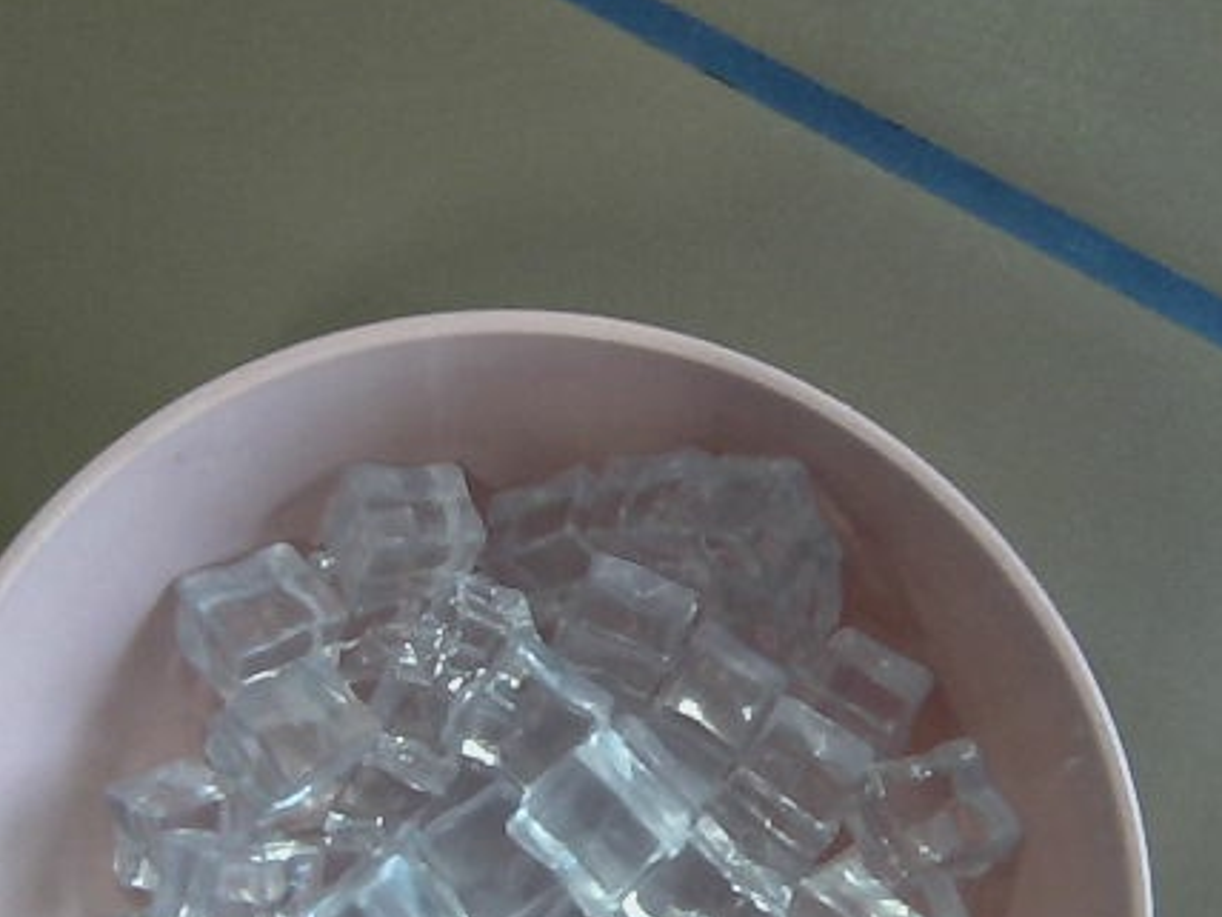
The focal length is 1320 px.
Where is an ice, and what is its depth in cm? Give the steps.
Position in the image: (261, 612)
Endpoints: (182, 645), (324, 578)
Span in the image = √((324 - 182)² + (645 - 578)²) = 157 px
Actual span ≈ 2.9 cm
Distance from the camera = focal length × actual span / span in the image = 1320 × 2.9 / 157 = 24.4 cm
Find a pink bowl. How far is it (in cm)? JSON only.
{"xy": [58, 687], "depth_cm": 23.3}
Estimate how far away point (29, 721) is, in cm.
23.0
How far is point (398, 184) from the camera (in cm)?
30.0
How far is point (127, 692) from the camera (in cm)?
25.3
